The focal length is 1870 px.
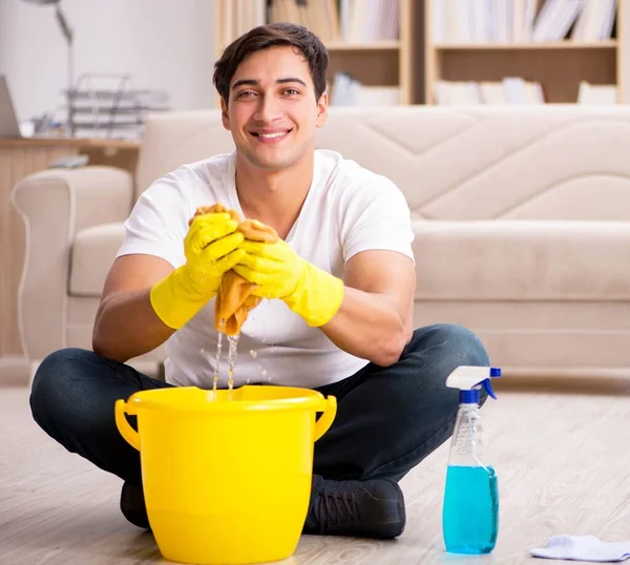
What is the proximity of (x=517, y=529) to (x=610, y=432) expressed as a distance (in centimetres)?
138

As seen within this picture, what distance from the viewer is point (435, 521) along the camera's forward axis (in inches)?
103

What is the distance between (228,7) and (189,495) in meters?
5.18

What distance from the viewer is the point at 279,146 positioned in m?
2.66

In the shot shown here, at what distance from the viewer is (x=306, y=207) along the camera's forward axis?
2.71 meters

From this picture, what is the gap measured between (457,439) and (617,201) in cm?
318

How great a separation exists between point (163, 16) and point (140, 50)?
0.17 m

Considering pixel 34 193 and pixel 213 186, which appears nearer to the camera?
pixel 213 186

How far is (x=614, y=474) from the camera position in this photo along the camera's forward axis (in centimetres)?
316

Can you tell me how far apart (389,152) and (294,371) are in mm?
2949

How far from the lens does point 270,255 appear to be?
2.10 m

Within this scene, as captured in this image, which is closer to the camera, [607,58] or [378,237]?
[378,237]

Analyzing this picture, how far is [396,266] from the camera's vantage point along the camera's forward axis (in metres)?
2.51

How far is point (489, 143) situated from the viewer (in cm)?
551

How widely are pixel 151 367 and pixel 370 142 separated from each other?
0.93m

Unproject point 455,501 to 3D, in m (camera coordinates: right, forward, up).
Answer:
(0.17, 2.28, -0.27)

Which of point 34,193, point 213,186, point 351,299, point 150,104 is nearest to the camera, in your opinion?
point 351,299

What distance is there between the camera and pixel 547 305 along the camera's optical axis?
475cm

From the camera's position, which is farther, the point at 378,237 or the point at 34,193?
the point at 34,193

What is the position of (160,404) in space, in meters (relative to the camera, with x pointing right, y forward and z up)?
(-0.17, 2.11, -0.14)

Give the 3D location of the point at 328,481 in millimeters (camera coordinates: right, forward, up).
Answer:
(18, 2517, -268)

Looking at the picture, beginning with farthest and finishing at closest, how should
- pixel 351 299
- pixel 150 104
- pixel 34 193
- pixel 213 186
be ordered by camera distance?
pixel 150 104, pixel 34 193, pixel 213 186, pixel 351 299

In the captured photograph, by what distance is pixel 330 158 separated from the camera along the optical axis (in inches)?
113
